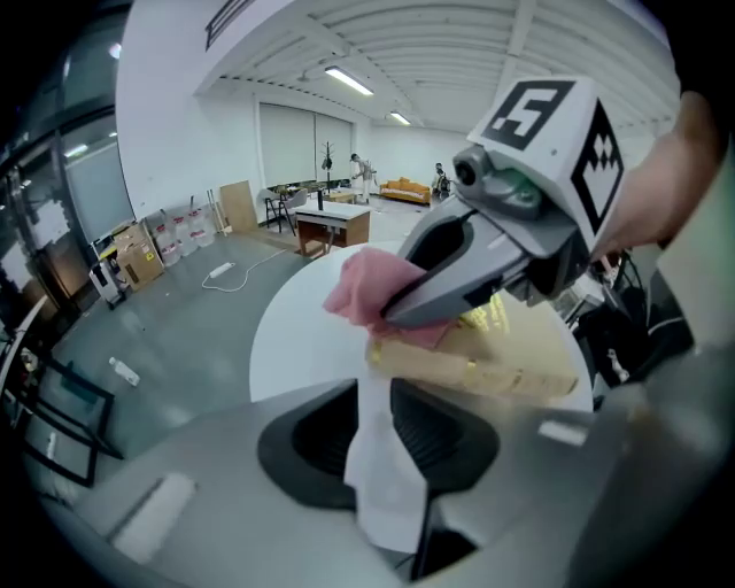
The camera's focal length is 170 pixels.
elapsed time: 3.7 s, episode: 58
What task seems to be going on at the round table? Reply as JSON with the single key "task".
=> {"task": "handling items at a white table with two grippers"}
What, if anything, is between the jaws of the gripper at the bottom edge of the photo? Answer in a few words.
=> A white, blurry object
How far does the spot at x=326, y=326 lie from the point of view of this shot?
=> Roughly 21.0 centimetres.
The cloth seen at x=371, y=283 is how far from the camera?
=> The camera is 12.9 centimetres from the cloth seen at x=371, y=283.
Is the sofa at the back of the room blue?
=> No, the sofa is orange-yellow.
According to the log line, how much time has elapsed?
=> The elapsed time is 3.7 s.
